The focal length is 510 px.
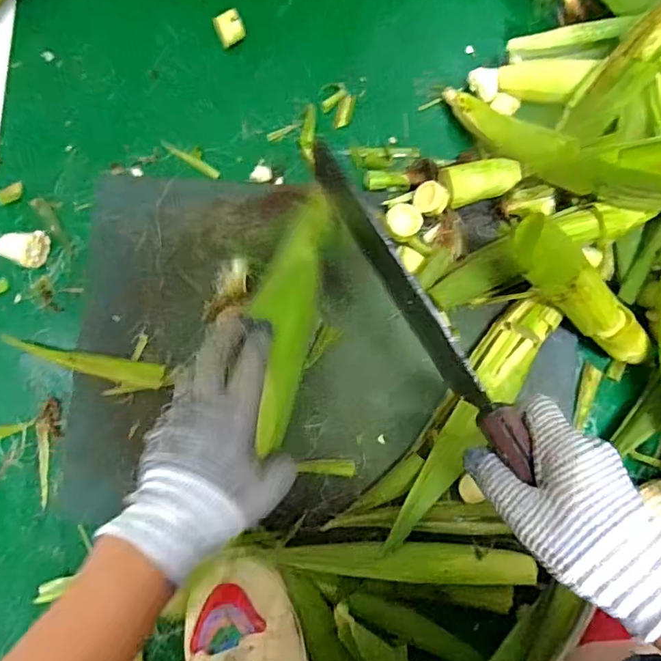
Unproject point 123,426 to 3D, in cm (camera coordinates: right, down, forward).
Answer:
(-18.3, 8.5, 45.2)

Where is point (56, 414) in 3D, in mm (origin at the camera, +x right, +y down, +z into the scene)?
(-249, 76, 466)

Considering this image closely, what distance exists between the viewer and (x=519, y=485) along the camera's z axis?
0.956ft

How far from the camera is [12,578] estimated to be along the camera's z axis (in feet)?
1.51

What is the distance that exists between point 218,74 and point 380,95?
0.15 m

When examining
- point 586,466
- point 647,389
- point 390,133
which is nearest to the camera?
point 586,466

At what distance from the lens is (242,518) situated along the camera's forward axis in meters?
0.31

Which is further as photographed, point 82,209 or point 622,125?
point 82,209

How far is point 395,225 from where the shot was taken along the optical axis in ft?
1.41

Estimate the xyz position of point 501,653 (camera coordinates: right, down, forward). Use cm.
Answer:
(13.9, 26.2, 41.1)

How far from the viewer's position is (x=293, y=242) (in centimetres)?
39.9

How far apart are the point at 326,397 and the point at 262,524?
0.12 m

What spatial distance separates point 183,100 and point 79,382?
28.0cm

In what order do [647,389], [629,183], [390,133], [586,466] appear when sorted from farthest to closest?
[390,133] > [647,389] > [629,183] > [586,466]

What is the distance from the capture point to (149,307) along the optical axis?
455 mm

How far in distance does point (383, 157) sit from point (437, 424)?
242 millimetres

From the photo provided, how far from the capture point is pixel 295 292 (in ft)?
1.27

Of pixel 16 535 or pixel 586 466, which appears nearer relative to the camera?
pixel 586 466

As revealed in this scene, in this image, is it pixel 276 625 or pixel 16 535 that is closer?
pixel 276 625

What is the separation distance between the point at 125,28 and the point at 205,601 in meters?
0.53

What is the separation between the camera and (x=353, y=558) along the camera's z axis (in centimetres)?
40.8

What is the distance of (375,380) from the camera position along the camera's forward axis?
1.454ft

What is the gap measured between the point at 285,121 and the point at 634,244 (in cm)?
32.7
